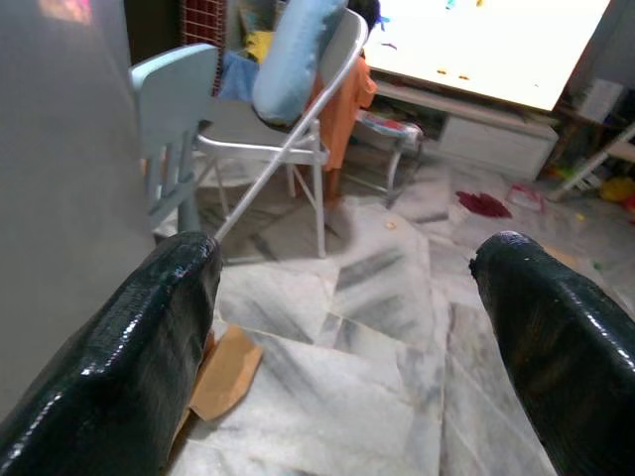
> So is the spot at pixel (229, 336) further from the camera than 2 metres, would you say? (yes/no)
No
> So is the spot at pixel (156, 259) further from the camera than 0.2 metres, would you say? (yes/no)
No
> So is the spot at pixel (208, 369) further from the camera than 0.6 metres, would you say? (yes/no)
Yes
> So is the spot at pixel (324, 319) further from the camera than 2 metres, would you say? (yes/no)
No
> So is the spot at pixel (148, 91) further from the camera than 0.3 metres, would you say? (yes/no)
Yes
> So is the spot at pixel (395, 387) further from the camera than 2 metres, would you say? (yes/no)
No
